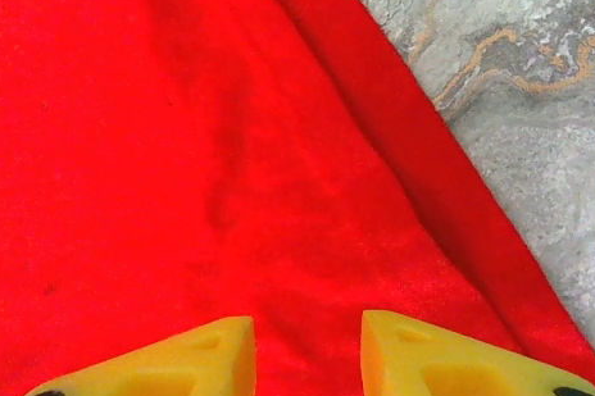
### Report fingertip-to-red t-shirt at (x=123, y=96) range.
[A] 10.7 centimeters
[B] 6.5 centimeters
A

